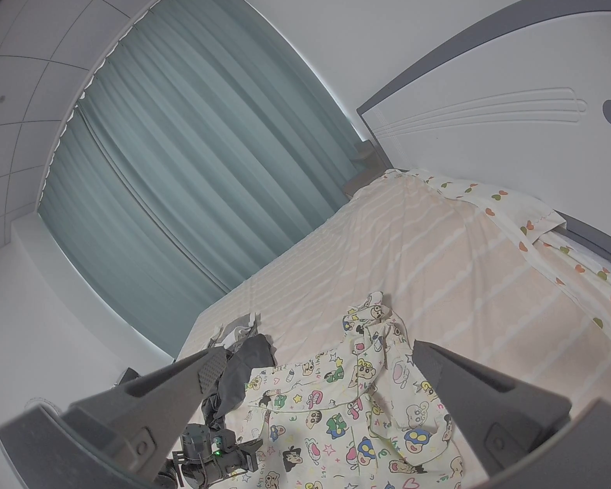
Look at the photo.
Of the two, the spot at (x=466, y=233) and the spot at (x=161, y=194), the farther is the spot at (x=161, y=194).
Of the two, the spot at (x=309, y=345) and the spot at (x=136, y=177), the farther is the spot at (x=136, y=177).
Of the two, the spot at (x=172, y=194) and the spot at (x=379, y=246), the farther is the spot at (x=172, y=194).
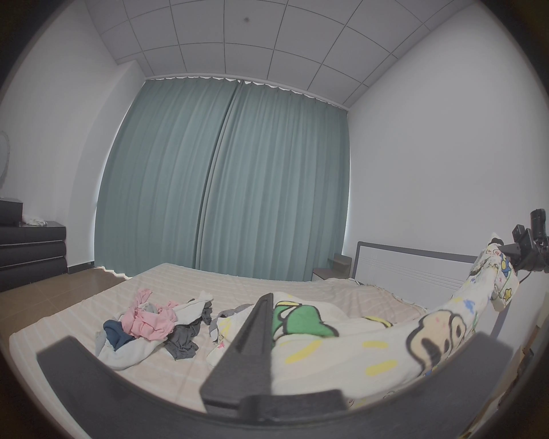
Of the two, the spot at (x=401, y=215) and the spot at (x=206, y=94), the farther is the spot at (x=206, y=94).
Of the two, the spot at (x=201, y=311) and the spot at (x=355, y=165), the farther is the spot at (x=355, y=165).
